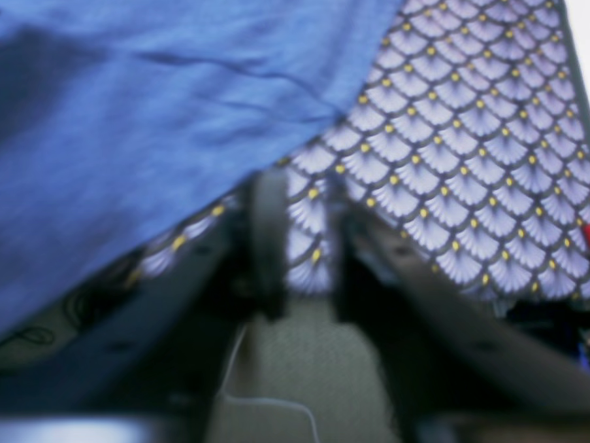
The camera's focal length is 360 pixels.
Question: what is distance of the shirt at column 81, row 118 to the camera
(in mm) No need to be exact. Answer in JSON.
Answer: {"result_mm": 205}

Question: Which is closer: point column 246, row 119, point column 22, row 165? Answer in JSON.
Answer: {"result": "point column 22, row 165"}

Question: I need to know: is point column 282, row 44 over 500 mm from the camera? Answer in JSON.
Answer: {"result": false}

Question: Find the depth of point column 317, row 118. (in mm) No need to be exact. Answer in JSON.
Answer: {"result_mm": 243}

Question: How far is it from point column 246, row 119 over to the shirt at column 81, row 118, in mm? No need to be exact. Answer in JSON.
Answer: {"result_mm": 93}

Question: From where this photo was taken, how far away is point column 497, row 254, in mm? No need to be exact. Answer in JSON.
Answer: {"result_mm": 241}

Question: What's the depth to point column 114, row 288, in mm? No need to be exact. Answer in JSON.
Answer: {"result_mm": 184}

